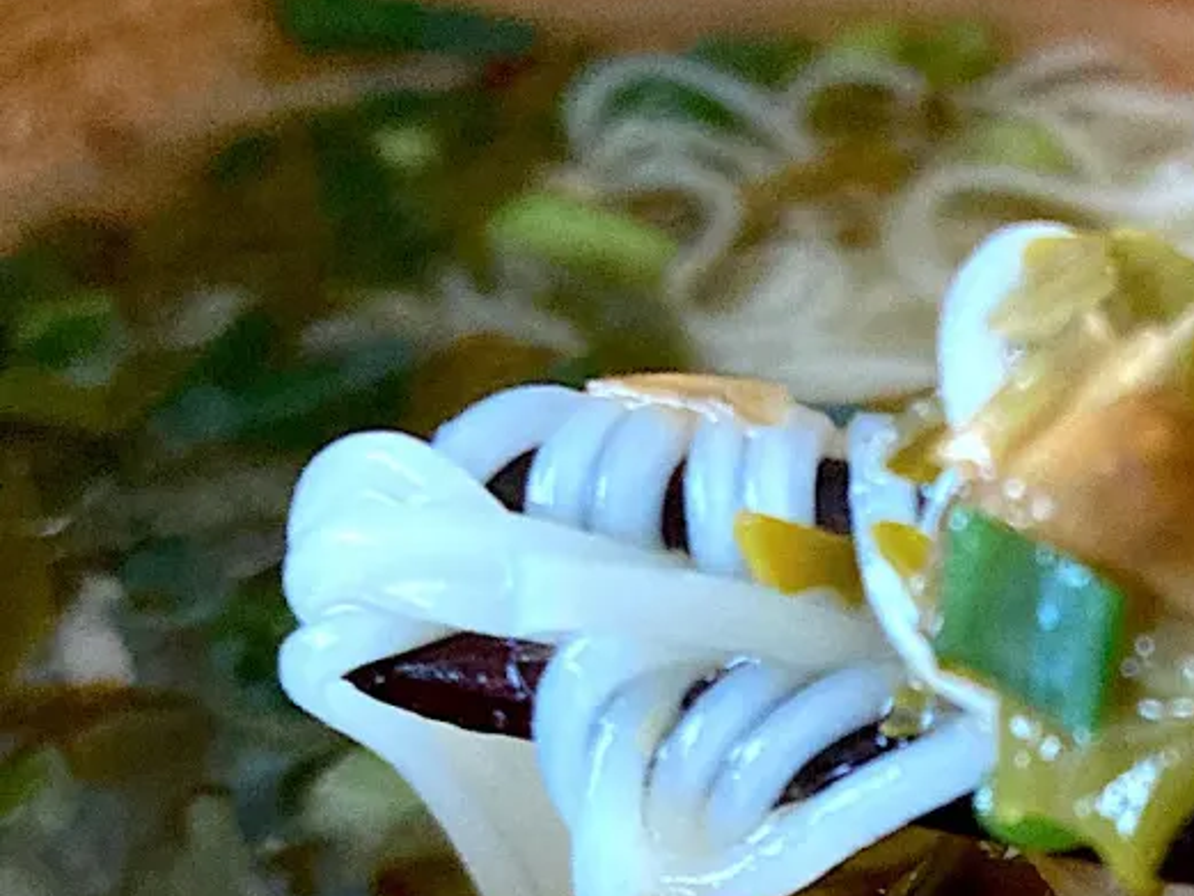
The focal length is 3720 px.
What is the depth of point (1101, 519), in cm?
17.3
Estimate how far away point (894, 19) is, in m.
0.27
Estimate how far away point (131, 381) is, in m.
0.25
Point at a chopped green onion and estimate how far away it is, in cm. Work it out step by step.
Location: (395, 24)
Edges: (271, 8), (537, 40)
Size in the image = √((537 - 271)² + (40 - 8)²) = 268 px
Physical size ≈ 1.9 cm
Distance = focal length × physical size / size in the image = 3720 × 1.9 / 268 = 26.4 cm
